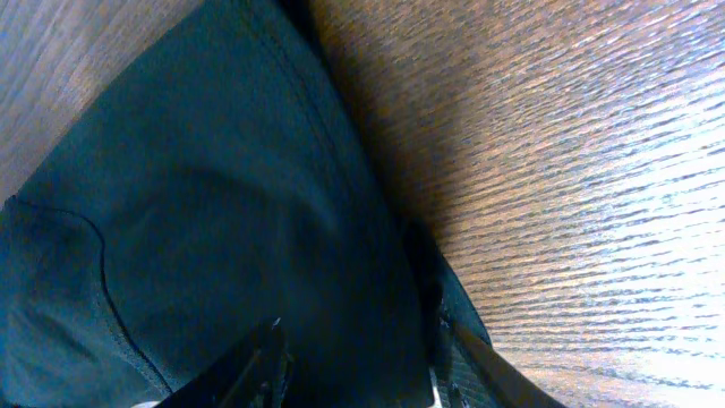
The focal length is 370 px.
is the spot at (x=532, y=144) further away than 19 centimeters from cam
no
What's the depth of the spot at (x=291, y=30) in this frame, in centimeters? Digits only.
9.3
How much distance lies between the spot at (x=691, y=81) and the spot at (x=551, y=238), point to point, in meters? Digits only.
0.042
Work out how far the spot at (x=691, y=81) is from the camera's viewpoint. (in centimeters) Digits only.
6.9
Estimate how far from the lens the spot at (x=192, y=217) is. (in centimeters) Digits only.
13.0
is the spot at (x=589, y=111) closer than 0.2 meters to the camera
yes
